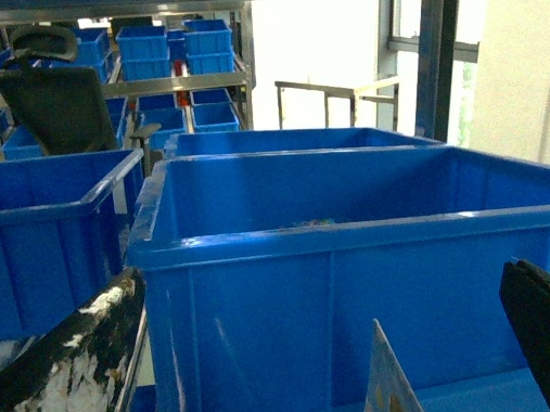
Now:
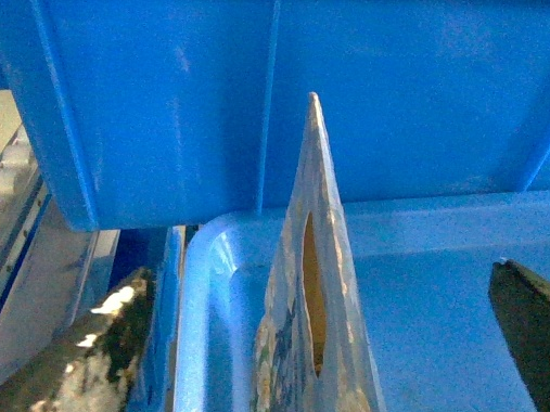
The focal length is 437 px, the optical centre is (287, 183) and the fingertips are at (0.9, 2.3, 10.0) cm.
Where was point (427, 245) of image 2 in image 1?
out of view
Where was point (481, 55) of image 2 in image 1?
[465, 271]
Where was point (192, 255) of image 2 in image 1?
out of view
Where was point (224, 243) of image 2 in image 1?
out of view
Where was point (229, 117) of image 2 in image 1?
[303, 340]
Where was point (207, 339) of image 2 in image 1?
out of view
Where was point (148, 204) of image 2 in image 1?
[242, 411]
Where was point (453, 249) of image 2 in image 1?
out of view
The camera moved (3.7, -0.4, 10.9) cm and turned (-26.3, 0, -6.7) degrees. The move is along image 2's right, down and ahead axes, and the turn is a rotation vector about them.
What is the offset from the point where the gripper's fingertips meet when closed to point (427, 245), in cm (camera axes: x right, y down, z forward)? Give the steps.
Match in image 1: out of view, so can't triangulate
Depth by eye ≈ 29.8 cm
Right of the camera = (x - centre x) · depth / focal length = (427 - 287) · 29.8 / 437 = 9.5 cm
Down from the camera = (y - centre y) · depth / focal length = (245 - 183) · 29.8 / 437 = 4.2 cm
From the fingertips = (right, down, depth) - fingertips = (9.5, 4.2, 29.8) - (0.9, 2.3, 10.0) = (8.6, 1.9, 19.8) cm
Between the fingers? no
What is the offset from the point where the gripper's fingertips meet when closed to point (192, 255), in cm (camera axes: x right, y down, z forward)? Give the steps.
Match in image 1: out of view, so can't triangulate
Depth by eye ≈ 24.8 cm
Right of the camera = (x - centre x) · depth / focal length = (192 - 287) · 24.8 / 437 = -5.4 cm
Down from the camera = (y - centre y) · depth / focal length = (255 - 183) · 24.8 / 437 = 4.1 cm
From the fingertips = (right, down, depth) - fingertips = (-5.4, 4.1, 24.8) - (0.9, 2.3, 10.0) = (-6.3, 1.8, 14.8) cm
Between the fingers? no
